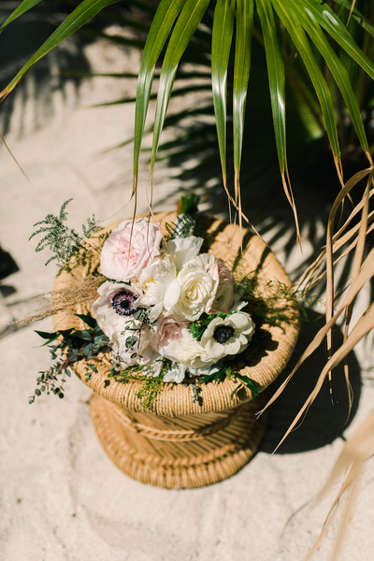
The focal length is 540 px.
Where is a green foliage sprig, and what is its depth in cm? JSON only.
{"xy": [70, 354], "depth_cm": 84.1}
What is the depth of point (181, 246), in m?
0.77
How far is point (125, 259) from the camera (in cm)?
75.5
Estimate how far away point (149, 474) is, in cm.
103.5
